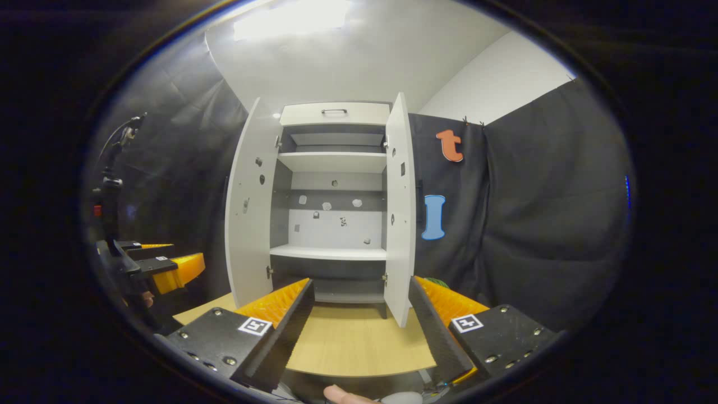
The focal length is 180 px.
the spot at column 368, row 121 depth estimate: 28 in.
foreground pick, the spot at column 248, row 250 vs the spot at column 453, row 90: The spot at column 248, row 250.
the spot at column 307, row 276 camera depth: 36 in.
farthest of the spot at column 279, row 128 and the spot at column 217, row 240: The spot at column 217, row 240.
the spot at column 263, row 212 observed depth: 23 in.
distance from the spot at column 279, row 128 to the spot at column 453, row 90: 77 in.
